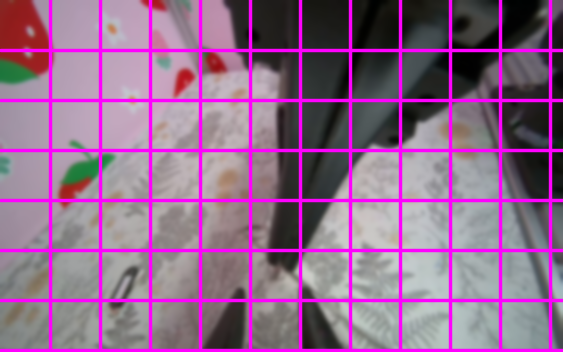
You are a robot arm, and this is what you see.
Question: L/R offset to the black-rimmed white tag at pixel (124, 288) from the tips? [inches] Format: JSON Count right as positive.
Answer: {"right_in": -8}

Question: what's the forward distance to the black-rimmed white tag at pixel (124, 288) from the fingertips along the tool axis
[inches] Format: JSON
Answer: {"answer_in": 5}

